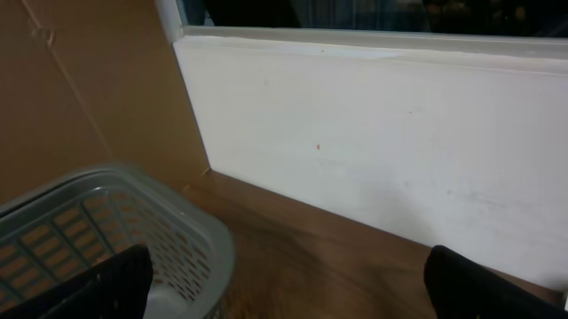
Operator: What is the current distance between the fingertips and the white wall board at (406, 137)?
Robot: 427 millimetres
